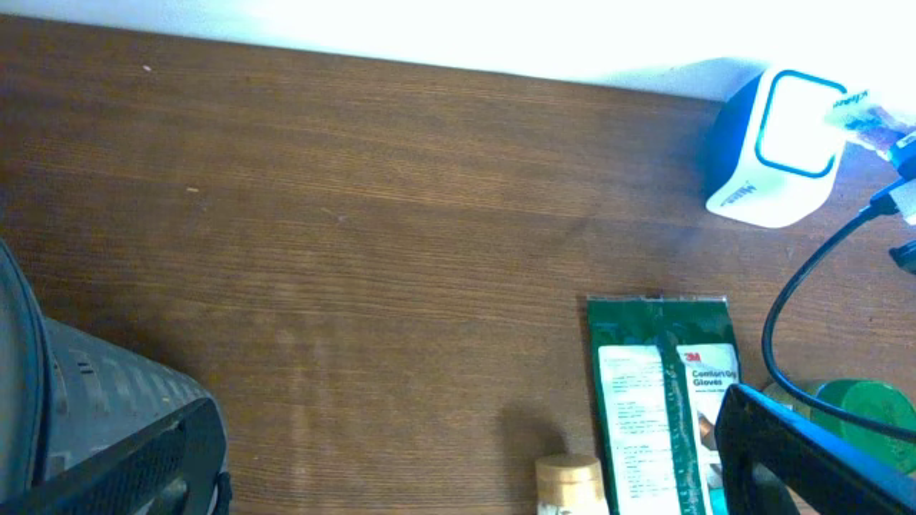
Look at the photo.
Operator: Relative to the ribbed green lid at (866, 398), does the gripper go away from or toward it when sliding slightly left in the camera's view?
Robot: Away from.
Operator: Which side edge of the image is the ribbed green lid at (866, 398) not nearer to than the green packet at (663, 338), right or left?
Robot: Left.
